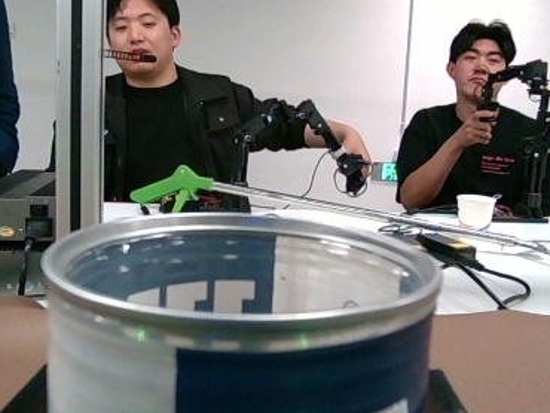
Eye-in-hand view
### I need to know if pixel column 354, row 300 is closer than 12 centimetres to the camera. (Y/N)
N

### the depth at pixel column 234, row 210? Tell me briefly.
About 119.2 centimetres.

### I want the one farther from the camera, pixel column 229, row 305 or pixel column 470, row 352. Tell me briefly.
Pixel column 470, row 352 sits farther back.

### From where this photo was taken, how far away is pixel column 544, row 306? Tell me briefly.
I'd say 75.8 centimetres.

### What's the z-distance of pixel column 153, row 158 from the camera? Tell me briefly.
About 152.9 centimetres.

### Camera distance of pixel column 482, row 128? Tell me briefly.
Roughly 152.9 centimetres.

